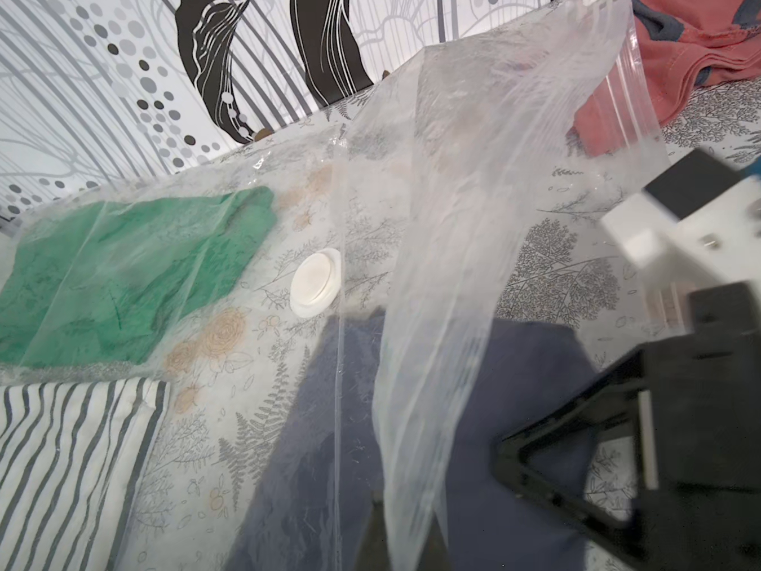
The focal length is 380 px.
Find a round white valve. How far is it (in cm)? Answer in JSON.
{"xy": [317, 282], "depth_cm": 32.4}
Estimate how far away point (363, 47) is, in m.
0.455
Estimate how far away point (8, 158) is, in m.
0.443
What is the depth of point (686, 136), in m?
0.298
